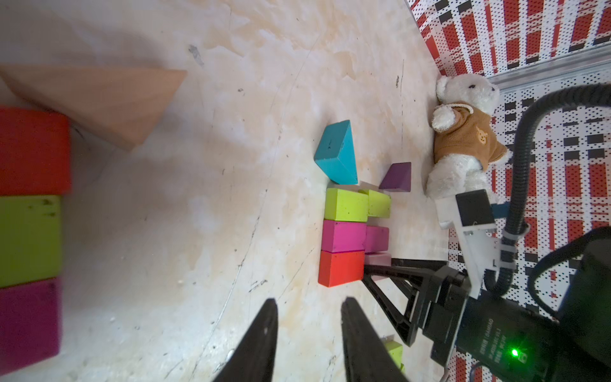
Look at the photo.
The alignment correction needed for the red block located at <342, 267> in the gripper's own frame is 3 cm right and 7 cm down.
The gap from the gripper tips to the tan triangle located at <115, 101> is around 11 cm.
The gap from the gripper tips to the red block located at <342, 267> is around 13 cm.
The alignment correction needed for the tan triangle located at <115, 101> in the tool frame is 8 cm left and 8 cm up.
